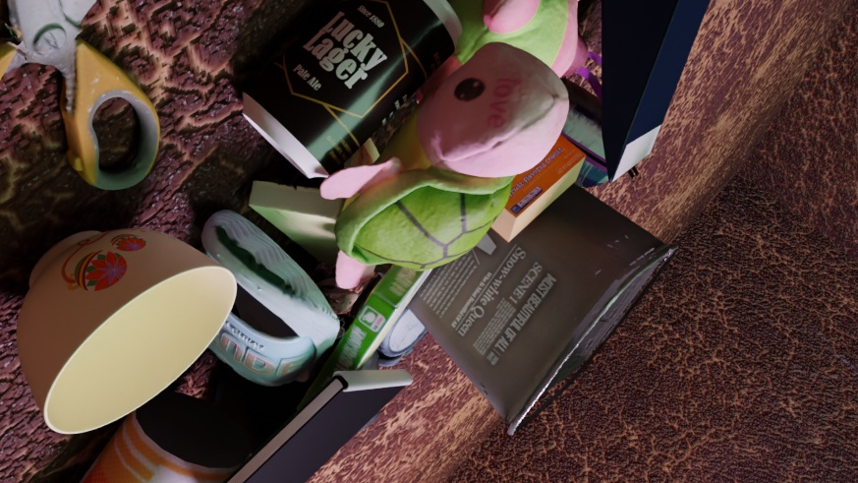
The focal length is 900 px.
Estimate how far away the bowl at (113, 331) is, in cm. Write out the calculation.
Edge pixels: (16, 322), (224, 322)
Real size ≈ 11.5 cm
Apparent size = 224 − 16 = 208 px
Distance from the camera = focal length × real size / apparent size = 900 × 11.5 / 208 = 49.8 cm
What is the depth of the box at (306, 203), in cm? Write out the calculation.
Edge pixels: (371, 141), (320, 262)
Real size ≈ 10.1 cm
Apparent size = √((371 − 320)² + (262 − 141)²) = 131 px
Distance from the camera = focal length × real size / apparent size = 900 × 10.1 / 131 = 69.4 cm
